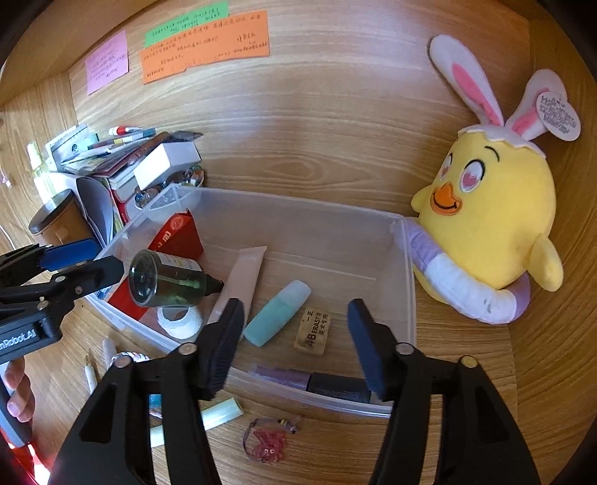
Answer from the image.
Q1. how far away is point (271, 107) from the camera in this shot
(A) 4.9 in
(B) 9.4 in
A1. B

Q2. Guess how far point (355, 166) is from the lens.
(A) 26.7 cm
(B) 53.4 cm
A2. A

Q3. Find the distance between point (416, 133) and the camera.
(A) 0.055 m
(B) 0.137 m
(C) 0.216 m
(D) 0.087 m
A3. C

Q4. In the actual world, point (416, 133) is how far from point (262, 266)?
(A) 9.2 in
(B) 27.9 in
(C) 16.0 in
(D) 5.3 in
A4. A

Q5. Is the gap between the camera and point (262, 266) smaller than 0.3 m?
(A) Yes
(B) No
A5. A

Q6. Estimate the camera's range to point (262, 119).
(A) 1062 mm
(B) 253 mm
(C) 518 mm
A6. B

